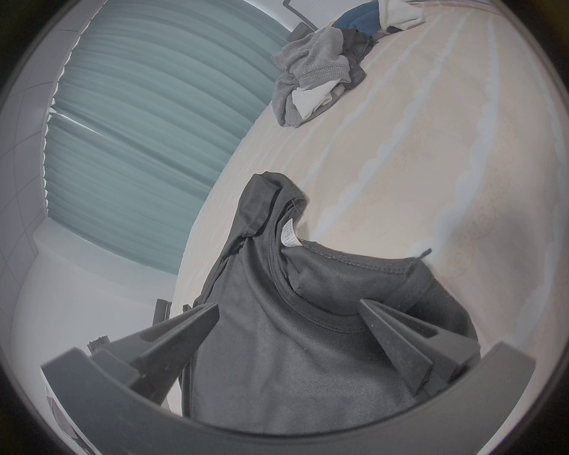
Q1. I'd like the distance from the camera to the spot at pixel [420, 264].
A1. 6.6 centimetres, roughly.

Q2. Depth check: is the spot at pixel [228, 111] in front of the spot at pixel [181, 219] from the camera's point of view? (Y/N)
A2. Y

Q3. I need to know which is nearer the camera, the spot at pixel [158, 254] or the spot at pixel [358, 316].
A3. Should be the spot at pixel [358, 316].

